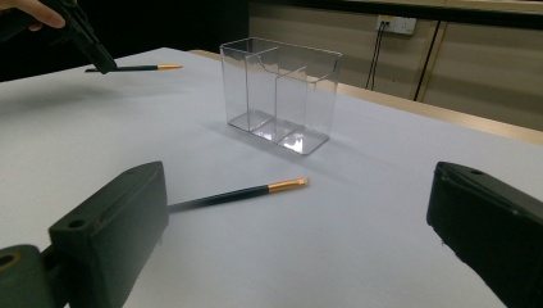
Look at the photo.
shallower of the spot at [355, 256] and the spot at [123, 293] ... The spot at [123, 293]
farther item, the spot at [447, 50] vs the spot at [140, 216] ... The spot at [447, 50]
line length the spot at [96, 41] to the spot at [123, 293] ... 46.7 cm
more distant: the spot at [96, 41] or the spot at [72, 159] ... The spot at [96, 41]
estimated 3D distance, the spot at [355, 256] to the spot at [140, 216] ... 17.2 cm
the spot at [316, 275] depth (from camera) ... 19.0 cm
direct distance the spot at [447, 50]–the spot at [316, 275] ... 142.8 cm
